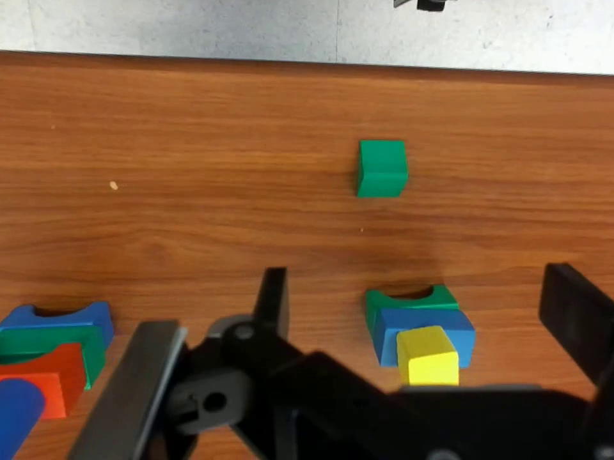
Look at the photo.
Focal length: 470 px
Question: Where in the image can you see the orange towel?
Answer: I can't see the orange towel here.

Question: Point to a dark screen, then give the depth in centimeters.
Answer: I can't tell, because I don't see any dark screen.

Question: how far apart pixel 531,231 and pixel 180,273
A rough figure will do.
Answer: 26 centimetres

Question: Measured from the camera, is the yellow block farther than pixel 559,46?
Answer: no

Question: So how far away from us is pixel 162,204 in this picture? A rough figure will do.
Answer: 33 centimetres

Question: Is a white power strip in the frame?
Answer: no

